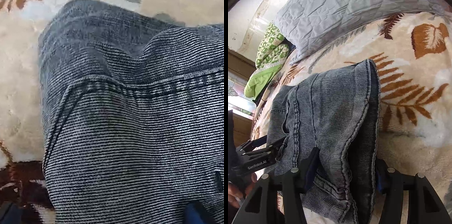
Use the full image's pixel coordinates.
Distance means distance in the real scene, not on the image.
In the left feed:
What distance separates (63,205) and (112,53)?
7.7 centimetres

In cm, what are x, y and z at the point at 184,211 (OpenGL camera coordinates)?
(3.4, -4.5, -9.9)

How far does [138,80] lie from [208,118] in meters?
0.04

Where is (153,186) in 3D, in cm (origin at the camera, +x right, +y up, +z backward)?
(1.8, -3.2, -9.9)

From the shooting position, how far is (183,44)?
0.12 m

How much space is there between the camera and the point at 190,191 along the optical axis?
10.2 cm

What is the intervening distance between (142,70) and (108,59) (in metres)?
0.02

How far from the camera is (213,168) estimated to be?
0.338 feet

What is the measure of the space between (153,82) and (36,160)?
89 mm

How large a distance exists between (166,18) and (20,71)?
0.446 feet

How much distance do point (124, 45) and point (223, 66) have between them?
0.177 ft

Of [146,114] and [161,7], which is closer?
[146,114]

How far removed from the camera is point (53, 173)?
99 millimetres

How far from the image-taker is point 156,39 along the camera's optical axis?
0.415 feet

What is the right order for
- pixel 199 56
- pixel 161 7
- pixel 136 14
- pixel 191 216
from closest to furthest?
pixel 191 216
pixel 199 56
pixel 136 14
pixel 161 7

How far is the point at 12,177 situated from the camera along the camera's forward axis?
0.14 metres

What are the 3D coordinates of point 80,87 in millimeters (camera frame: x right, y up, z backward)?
(-14, 11, -106)

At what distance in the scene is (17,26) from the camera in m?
0.21

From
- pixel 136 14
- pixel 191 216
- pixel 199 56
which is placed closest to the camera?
pixel 191 216

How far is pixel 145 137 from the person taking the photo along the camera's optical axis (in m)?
0.11

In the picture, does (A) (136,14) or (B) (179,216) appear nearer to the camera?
(B) (179,216)

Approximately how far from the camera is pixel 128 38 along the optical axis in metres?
0.13
